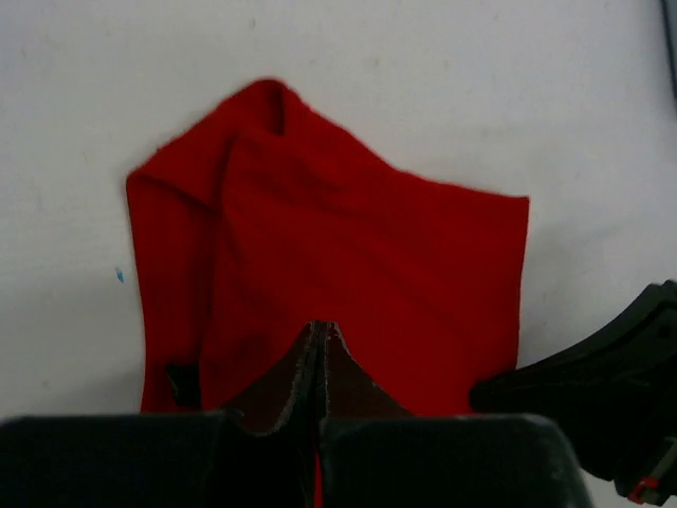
Prompt: how far apart pixel [544, 277] and the red shirt at [349, 243]
(in centimeters)
Response: about 18.9cm

Prompt: how far apart pixel [644, 485] and pixel [442, 20]
(in centimeters)
Response: about 30.2cm

Prompt: how far apart pixel [248, 108] and pixel [442, 38]
(in centimeters)
Response: about 16.1cm

Prompt: how far apart pixel [357, 344] and pixel [306, 67]
(in centimeters)
Response: about 15.3cm

Prompt: Find the depth of the red shirt at [349, 243]. (in centimeters)
Response: about 22.3cm

Prompt: Need depth of pixel [644, 485] from the camera. (in centimeters)
Response: about 20.7cm

